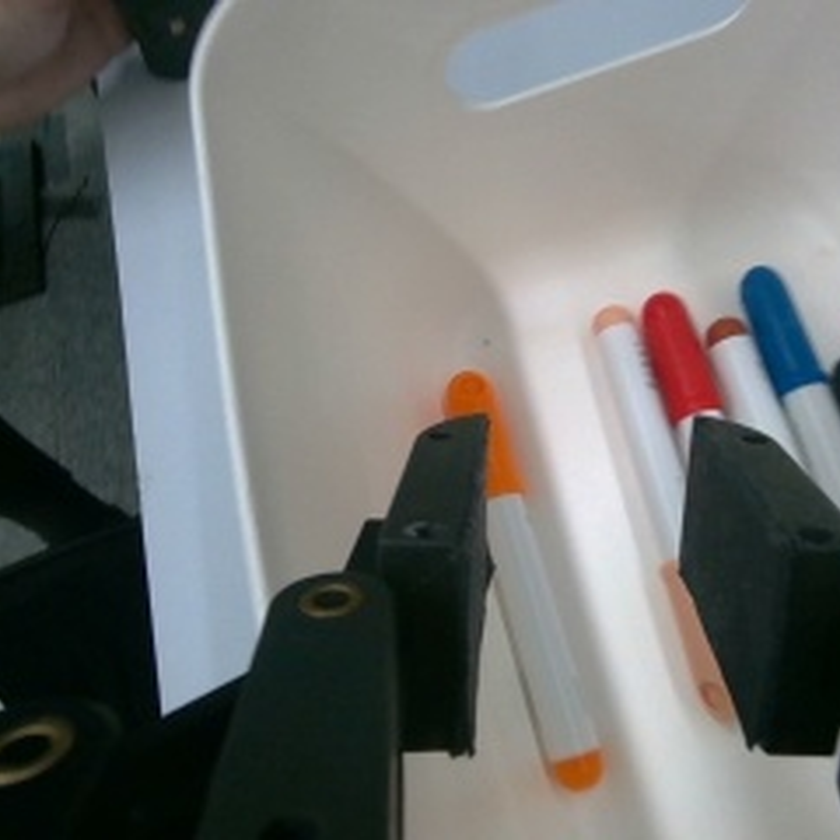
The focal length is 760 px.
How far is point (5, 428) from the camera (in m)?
0.450
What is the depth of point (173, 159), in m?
0.334
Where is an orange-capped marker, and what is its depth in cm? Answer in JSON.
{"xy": [523, 586], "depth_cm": 23.0}
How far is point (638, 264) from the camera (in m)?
0.270
